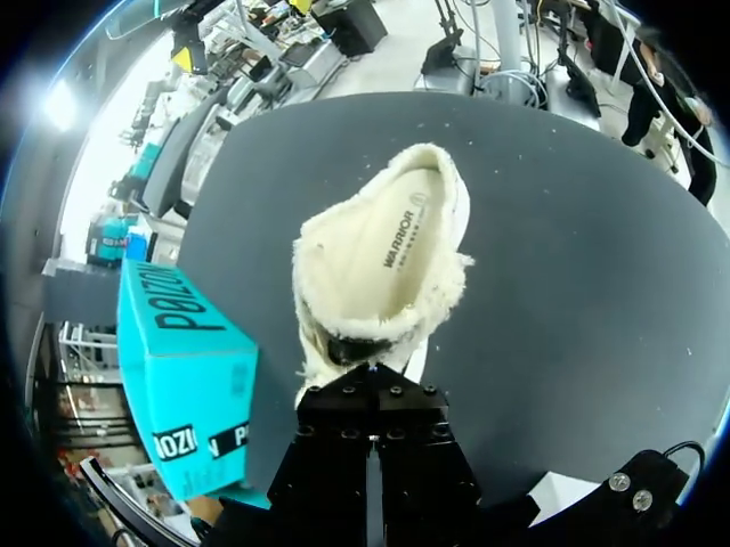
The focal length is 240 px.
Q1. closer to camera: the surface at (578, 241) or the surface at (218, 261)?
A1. the surface at (578, 241)

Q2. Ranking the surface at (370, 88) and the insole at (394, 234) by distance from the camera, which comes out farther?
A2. the surface at (370, 88)

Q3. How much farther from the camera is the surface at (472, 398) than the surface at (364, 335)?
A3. 71 mm

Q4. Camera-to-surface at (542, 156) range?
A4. 173 mm

